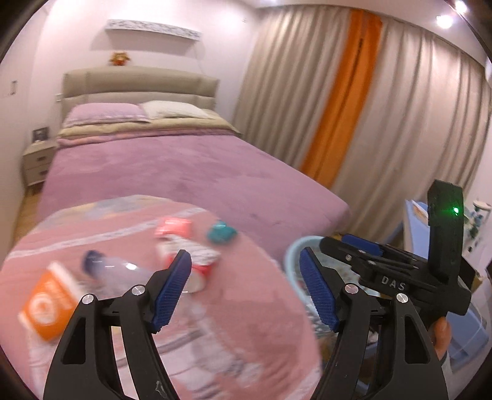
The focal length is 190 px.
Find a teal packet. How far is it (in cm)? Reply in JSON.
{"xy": [220, 234], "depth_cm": 34.6}
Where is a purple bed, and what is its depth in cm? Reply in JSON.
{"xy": [184, 172], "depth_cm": 95.3}
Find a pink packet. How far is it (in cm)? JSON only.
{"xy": [174, 228], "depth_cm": 32.5}
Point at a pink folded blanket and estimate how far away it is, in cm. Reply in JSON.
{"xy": [240, 308], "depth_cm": 25.5}
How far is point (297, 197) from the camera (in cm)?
107.2
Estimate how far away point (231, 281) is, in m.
0.292
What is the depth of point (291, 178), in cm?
129.3
